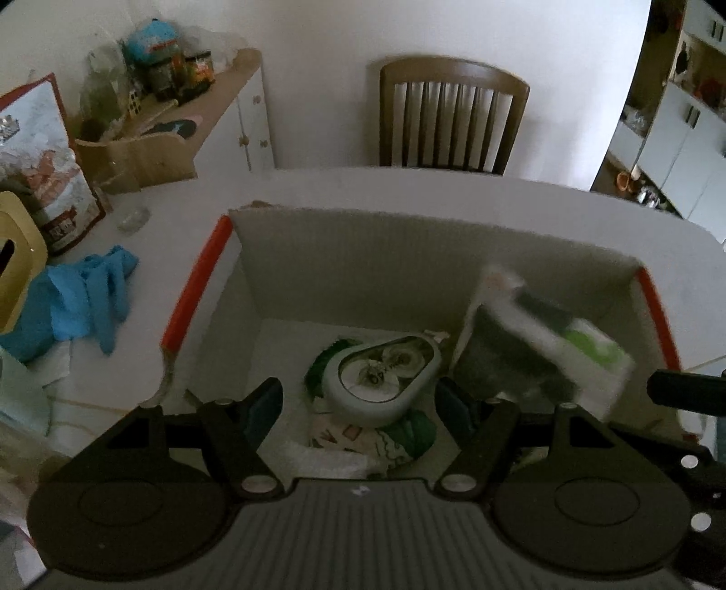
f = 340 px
farther object (the point at (213, 121) | the wooden chair at (454, 118)) ... The wooden chair at (454, 118).
farther object (the cluttered sideboard at (218, 114) | the point at (360, 67)) ... The point at (360, 67).
farther object (the open cardboard box at (363, 254) | the white table at (454, 191)) ... The white table.
farther object (the point at (276, 345) | the grey teardrop-shaped case at (386, 377)) ... The point at (276, 345).
farther object (the point at (113, 245) | the point at (101, 287)) ... The point at (113, 245).
farther object (the point at (433, 99) | the point at (355, 317)) ... The point at (433, 99).
